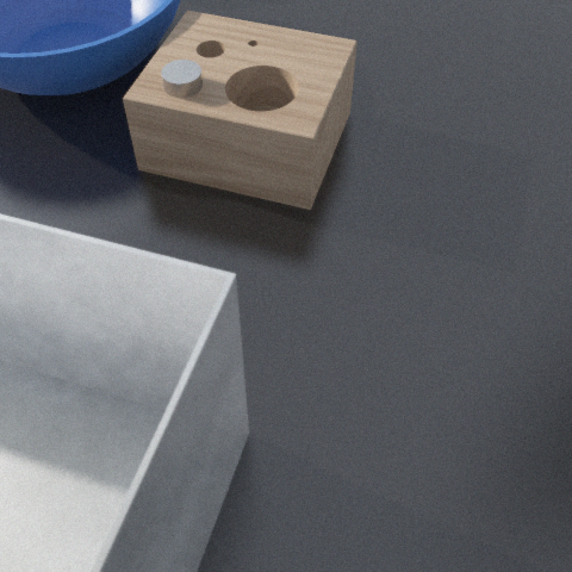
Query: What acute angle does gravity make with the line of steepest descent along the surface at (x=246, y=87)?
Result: around 0 degrees
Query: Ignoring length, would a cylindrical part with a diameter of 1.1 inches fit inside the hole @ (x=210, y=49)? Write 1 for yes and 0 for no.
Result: 0
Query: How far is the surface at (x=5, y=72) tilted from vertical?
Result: around 21 degrees
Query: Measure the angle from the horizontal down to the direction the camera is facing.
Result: around 53 degrees
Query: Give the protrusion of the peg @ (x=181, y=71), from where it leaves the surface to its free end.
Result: around 0.3 inches
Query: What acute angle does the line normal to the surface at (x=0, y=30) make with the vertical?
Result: around 37 degrees
